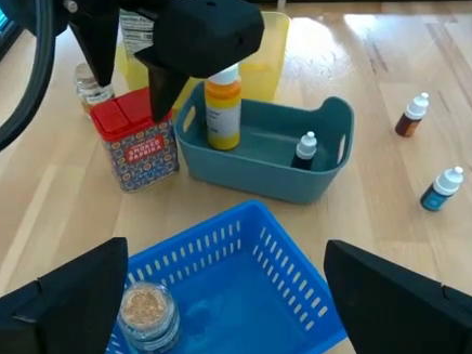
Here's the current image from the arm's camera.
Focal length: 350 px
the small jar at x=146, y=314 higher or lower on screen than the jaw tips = lower
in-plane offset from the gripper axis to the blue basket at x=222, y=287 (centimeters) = 1.4 to the right, 11.5 down
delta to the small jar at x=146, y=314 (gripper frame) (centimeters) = 4.0 to the left, 9.2 down, 8.5 forward
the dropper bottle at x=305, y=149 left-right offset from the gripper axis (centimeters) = 9.4 to the right
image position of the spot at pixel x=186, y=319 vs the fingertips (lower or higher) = lower
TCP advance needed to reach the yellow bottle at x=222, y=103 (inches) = 9.4
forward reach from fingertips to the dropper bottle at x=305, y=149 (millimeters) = 222
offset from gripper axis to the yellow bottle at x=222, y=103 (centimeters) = 1.7 to the right, 2.2 up
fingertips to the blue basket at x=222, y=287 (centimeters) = 18.6
